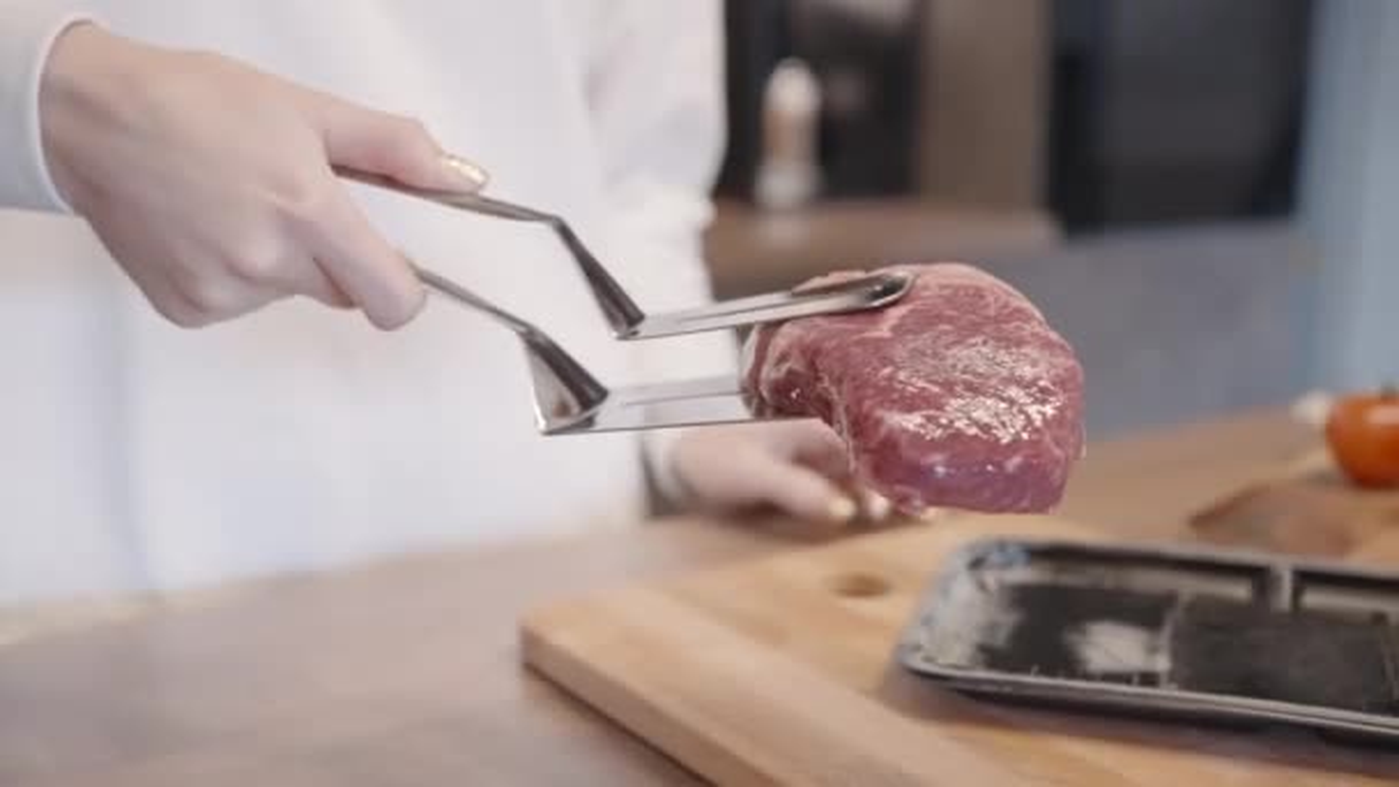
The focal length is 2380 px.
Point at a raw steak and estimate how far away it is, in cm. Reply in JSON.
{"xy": [935, 392], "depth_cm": 84.2}
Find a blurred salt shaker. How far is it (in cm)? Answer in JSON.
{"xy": [790, 139], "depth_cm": 239.4}
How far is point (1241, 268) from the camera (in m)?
2.521
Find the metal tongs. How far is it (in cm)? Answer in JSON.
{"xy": [627, 321], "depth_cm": 92.2}
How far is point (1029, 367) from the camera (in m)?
0.853
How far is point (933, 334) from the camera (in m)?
0.867
